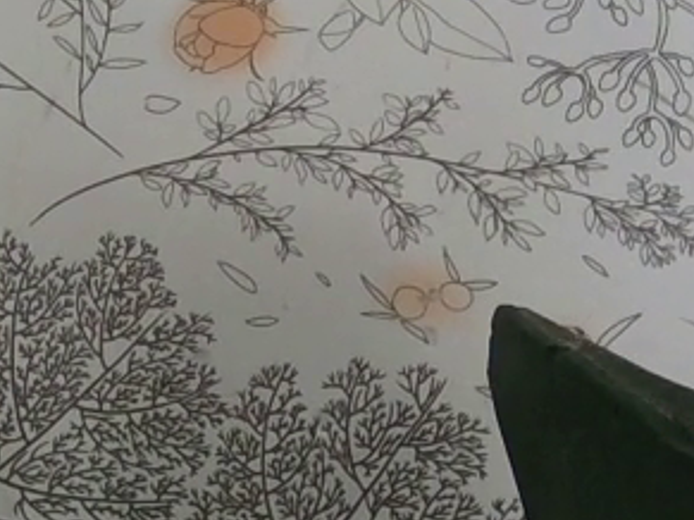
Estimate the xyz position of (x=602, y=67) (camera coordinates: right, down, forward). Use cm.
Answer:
(5.2, -4.0, 20.3)

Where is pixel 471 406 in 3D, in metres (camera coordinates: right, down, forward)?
(0.022, 0.027, 0.183)

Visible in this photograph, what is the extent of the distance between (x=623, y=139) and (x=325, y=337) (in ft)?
0.24

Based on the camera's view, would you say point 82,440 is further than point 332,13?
No

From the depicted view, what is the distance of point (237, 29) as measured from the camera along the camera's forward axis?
7.60 inches

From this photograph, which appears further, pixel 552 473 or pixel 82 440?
pixel 82 440

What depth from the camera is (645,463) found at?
10.3cm

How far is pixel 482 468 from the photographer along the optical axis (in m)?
0.18

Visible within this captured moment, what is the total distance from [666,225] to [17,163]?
130mm

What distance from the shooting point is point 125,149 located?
184 mm

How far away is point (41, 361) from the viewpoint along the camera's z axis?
0.564ft

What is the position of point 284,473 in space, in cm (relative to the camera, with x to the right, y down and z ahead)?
(-1.2, 3.9, 17.4)

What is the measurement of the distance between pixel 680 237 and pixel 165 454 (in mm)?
109

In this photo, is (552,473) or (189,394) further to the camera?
(189,394)

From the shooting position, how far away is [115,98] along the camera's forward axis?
0.19 m

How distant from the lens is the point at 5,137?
0.18 metres

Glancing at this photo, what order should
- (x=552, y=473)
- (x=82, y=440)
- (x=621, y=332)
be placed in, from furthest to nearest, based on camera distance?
(x=621, y=332) > (x=82, y=440) > (x=552, y=473)

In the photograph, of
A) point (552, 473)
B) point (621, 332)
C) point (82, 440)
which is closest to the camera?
point (552, 473)

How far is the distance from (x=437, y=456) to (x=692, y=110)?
0.293ft

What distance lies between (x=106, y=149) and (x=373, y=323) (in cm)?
6.3

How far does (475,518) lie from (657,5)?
113 millimetres

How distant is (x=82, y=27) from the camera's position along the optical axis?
0.19 metres

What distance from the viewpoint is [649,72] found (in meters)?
0.20
